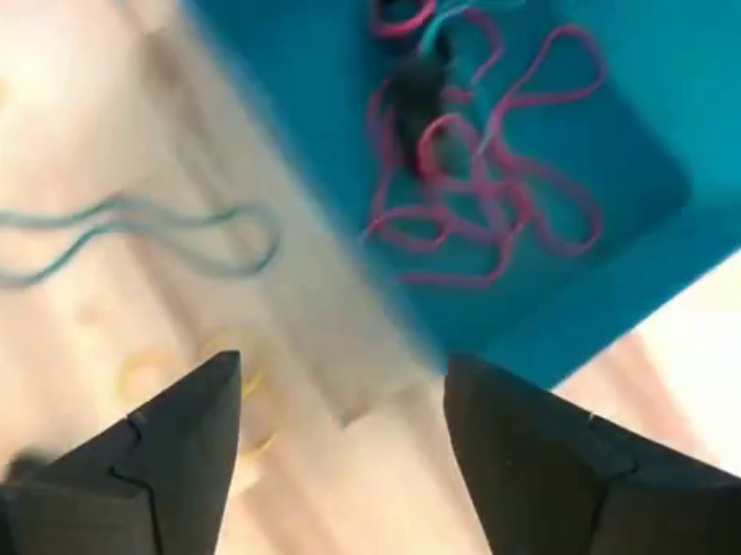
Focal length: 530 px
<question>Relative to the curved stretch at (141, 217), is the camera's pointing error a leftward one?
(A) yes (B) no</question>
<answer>B</answer>
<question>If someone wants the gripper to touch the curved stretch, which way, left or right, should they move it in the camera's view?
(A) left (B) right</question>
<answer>A</answer>
